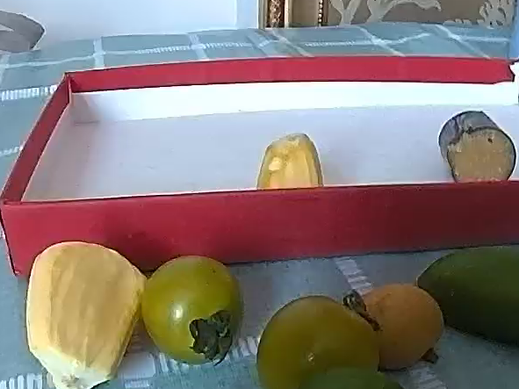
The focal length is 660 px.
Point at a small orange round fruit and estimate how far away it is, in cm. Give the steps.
Pixel: (401, 327)
Edges: (395, 283), (417, 363)
Size in the image = √((417 − 395)² + (363 − 283)²) = 83 px
Actual size ≈ 2.7 cm
Depth = focal length × actual size ÷ size in the image = 660 × 2.7 ÷ 83 = 21.5 cm
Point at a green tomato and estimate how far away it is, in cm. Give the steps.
Pixel: (192, 309)
Edges: (191, 255), (191, 365)
Size in the image = 365 − 255 = 110 px
Actual size ≈ 3.5 cm
Depth = focal length × actual size ÷ size in the image = 660 × 3.5 ÷ 110 = 21.0 cm
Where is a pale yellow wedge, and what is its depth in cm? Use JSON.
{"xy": [81, 313], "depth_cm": 18.5}
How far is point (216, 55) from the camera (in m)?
0.539
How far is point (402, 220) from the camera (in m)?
0.266
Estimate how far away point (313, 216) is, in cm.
25.5
